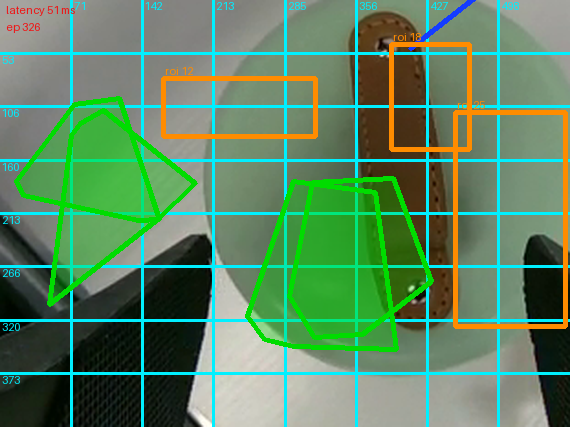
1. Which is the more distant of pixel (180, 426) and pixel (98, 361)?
pixel (180, 426)
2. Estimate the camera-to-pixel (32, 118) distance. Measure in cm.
approximately 37.7 centimeters
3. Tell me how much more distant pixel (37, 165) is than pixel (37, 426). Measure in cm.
approximately 29.7 centimeters
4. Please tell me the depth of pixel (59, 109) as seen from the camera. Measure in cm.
approximately 37.6 centimeters
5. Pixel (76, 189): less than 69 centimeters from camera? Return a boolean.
true
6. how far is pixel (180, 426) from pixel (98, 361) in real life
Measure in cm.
approximately 4.1 centimeters
